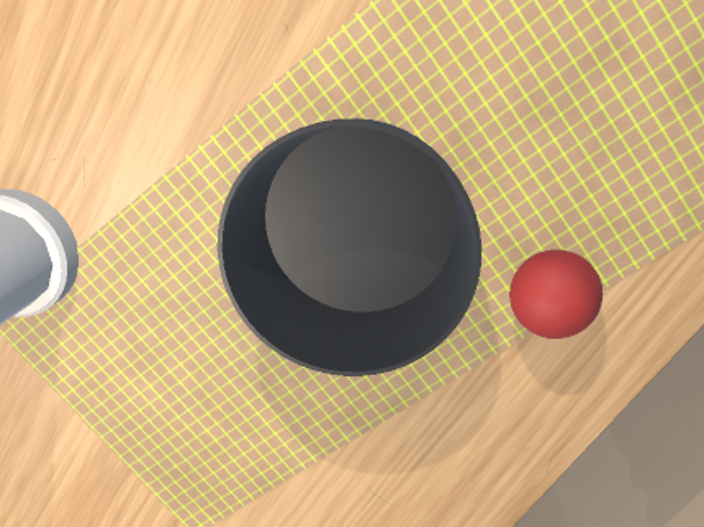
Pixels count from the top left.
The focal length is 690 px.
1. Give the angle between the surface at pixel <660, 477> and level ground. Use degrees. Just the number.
90
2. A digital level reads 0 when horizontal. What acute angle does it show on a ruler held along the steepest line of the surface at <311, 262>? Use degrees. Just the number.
0
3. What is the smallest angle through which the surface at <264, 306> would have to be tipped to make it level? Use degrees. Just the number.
85
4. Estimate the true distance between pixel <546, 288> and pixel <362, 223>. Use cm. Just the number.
12.5
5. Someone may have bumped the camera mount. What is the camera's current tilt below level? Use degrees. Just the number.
71
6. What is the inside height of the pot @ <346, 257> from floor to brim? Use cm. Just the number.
7.7
